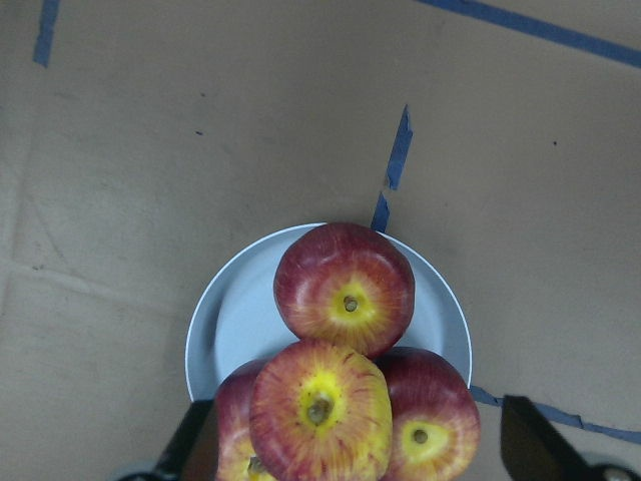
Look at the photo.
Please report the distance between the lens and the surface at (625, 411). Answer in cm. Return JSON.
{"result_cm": 32}
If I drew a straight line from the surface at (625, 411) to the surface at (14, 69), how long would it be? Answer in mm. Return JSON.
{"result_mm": 460}
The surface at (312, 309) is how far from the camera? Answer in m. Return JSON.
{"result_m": 0.23}
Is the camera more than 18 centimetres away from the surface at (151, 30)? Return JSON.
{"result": true}
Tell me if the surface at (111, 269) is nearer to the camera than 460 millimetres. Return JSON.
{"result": true}
